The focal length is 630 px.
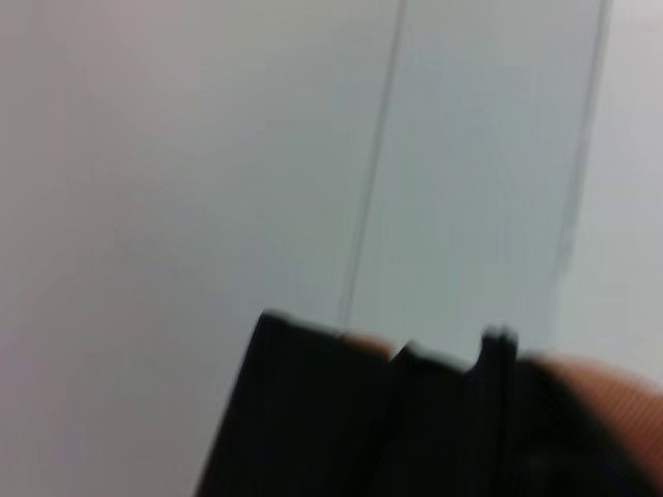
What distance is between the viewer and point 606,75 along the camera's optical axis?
81.8 centimetres

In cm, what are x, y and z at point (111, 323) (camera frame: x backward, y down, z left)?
(-45.4, 5.2, 15.3)

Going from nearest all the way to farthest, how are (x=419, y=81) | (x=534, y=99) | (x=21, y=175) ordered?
(x=21, y=175), (x=419, y=81), (x=534, y=99)

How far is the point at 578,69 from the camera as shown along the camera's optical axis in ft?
2.65

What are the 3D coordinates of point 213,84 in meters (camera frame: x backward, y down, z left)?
(-0.496, -0.131, 0.087)

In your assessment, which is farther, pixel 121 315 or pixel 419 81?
pixel 419 81

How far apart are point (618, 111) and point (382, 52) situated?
390 mm

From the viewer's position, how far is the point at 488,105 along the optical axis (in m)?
0.74

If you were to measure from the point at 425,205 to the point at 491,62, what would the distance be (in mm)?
199

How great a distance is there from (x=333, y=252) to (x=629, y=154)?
1.558 ft

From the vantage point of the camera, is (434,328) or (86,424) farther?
(434,328)

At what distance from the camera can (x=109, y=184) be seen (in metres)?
0.45

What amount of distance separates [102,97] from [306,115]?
7.19 inches

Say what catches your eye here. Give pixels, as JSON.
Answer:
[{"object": "orange strap", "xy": [601, 404]}]

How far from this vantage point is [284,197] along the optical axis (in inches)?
21.64

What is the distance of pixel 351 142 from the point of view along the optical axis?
600 millimetres

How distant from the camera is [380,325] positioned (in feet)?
2.13

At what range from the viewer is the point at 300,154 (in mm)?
559
